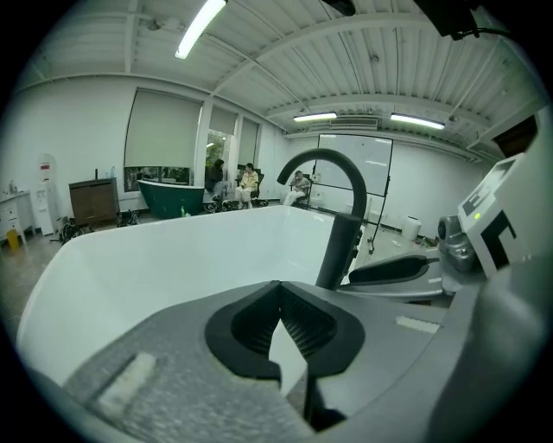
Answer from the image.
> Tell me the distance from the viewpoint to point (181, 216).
around 2.0 metres
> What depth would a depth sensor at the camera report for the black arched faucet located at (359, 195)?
around 0.2 metres
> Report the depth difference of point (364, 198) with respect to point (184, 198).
around -1.8 metres
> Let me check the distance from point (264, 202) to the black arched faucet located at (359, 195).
around 3.6 metres
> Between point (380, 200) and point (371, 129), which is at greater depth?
point (380, 200)
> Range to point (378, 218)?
around 2.8 metres
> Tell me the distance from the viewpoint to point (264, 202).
around 3.7 metres
